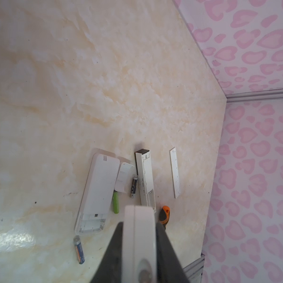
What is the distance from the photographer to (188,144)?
53.4 centimetres

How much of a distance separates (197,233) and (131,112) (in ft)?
1.924

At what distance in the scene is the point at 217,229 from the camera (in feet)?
2.447

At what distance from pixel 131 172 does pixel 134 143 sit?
60 mm

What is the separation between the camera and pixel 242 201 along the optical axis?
71.1 centimetres

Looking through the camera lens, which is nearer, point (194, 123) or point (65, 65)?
point (65, 65)

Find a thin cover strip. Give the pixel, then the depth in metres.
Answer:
[175, 172], 0.479 metres

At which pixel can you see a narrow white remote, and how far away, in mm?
(146,178), 351 mm

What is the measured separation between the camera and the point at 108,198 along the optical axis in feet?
0.931

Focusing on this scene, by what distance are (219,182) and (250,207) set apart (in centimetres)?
14.8

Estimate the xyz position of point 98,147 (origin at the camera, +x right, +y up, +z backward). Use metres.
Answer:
(-0.078, -0.011, -0.283)

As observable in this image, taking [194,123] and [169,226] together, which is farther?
[194,123]

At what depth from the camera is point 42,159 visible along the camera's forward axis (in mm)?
218

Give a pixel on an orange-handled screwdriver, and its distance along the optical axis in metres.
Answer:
(164, 214), 0.426 metres

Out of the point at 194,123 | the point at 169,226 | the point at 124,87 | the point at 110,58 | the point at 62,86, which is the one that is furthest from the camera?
the point at 194,123

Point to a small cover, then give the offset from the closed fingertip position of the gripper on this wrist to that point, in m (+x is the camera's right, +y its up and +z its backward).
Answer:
(124, 176), offset (-0.034, -0.017, -0.235)

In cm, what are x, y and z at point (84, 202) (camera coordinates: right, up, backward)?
(-9.4, -9.4, -25.9)

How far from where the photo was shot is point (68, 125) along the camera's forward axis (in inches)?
9.47

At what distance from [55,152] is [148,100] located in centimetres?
22.6

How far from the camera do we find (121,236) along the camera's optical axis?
8.0 cm

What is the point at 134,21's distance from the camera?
0.320 metres

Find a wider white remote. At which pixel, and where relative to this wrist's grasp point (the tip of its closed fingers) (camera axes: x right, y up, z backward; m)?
(97, 193), offset (-0.073, -0.032, -0.175)
